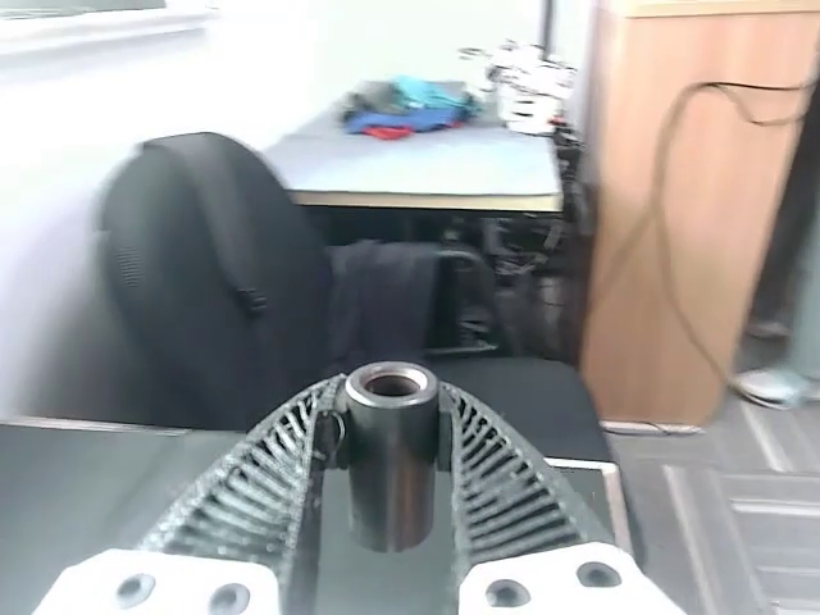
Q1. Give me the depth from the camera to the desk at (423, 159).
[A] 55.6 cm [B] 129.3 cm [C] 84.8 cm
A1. [C]

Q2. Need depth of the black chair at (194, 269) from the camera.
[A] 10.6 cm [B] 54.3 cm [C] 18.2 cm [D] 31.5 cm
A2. [B]

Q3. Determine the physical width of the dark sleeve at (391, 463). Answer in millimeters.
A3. 19 mm

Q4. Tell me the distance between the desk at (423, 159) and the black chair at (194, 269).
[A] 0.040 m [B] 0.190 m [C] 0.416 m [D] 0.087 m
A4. [C]

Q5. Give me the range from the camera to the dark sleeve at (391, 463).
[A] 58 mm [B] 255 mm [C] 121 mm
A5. [C]

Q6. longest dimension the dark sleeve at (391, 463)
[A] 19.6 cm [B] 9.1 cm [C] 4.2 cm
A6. [C]

